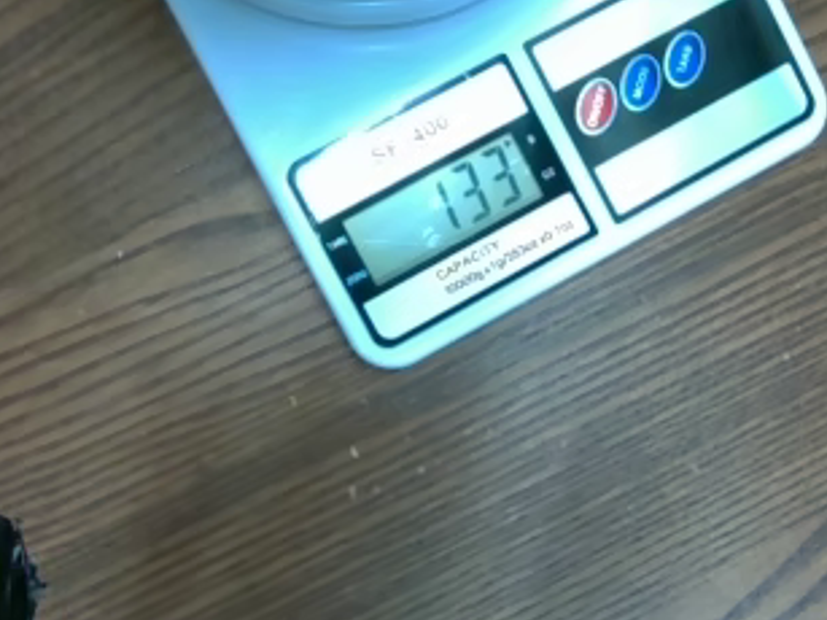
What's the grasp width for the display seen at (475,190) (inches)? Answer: 0.8 in.
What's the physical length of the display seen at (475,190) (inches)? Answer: 2.0 in.
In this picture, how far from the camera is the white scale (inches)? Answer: 9.3 in.
